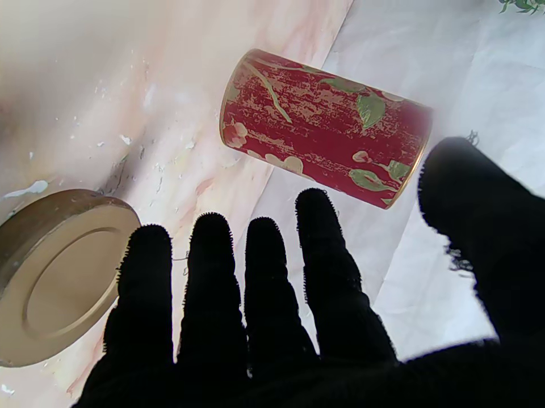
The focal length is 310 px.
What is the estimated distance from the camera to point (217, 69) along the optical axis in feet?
0.837

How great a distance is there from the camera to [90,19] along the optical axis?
0.130 metres

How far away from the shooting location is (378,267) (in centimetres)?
46.8

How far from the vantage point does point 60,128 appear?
13.8 centimetres

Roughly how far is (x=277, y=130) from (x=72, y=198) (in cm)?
16.9

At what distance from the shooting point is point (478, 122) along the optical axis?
0.525 m

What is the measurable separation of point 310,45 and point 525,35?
1.294 feet

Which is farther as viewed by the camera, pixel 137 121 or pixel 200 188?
pixel 200 188

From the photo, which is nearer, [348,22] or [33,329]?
[33,329]

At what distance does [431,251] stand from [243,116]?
35.1cm

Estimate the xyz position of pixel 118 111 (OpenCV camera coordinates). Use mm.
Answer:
(-86, -52, 169)

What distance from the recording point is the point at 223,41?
247 mm

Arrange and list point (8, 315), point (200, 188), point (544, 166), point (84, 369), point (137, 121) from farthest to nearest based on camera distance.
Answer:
point (544, 166)
point (200, 188)
point (84, 369)
point (137, 121)
point (8, 315)

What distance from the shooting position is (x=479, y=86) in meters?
0.544

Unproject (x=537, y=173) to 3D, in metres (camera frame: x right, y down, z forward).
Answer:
(0.402, -0.047, 0.478)

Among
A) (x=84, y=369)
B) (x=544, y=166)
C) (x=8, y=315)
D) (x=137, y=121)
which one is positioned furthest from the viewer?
(x=544, y=166)

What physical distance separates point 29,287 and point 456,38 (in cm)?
70.4

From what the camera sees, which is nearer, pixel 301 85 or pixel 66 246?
pixel 66 246

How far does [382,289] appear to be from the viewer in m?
0.456

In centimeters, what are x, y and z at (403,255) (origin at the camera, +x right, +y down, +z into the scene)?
(19.4, 7.6, 46.8)

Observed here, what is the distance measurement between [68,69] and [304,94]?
176 mm

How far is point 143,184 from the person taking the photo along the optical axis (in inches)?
8.68

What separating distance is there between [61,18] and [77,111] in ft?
0.129
